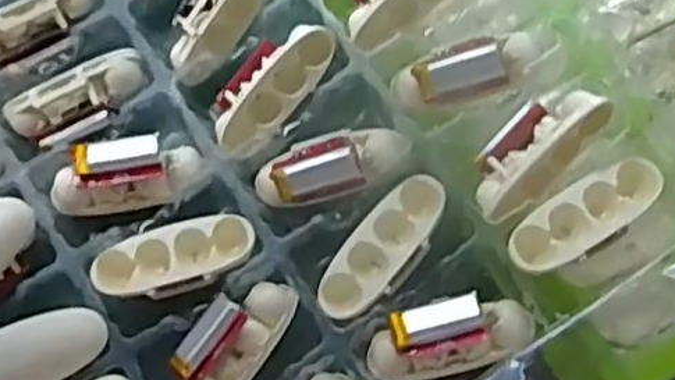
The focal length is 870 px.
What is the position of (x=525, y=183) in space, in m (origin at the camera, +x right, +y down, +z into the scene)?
(0.073, -0.003, 0.334)

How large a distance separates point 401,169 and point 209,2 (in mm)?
111

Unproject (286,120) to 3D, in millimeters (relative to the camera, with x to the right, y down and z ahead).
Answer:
(-22, -30, 373)

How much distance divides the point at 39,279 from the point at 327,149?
0.12m

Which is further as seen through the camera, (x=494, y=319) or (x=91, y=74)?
(x=91, y=74)

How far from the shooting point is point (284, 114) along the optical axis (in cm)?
37.3

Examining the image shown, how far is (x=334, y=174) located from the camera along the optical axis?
1.137 ft

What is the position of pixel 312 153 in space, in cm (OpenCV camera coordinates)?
(-1.0, -1.5, 35.0)

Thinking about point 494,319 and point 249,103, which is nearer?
point 494,319

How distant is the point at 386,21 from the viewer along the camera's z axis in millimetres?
363

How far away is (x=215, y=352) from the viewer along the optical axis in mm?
333

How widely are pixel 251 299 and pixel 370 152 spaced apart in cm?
7.7

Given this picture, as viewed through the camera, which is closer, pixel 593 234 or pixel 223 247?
pixel 593 234

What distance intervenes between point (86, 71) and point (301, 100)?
91 millimetres

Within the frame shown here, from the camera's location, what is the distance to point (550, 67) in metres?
0.35

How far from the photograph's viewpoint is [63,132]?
36.8 cm

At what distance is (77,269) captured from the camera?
342 millimetres

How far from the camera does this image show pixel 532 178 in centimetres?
33.4

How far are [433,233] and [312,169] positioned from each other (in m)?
0.05

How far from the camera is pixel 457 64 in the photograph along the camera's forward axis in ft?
1.14

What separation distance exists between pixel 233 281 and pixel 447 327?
86mm
